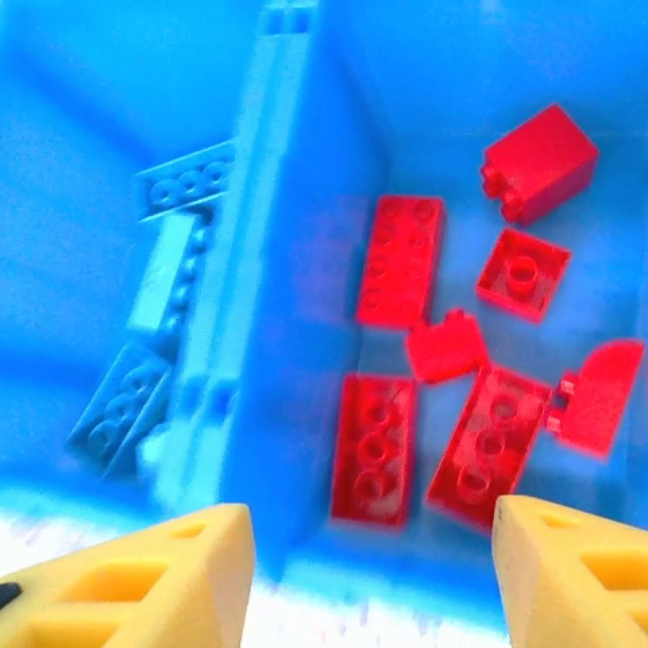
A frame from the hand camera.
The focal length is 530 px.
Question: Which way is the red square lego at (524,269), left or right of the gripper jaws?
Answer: right

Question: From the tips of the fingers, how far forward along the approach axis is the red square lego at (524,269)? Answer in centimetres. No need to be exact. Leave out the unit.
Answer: 15

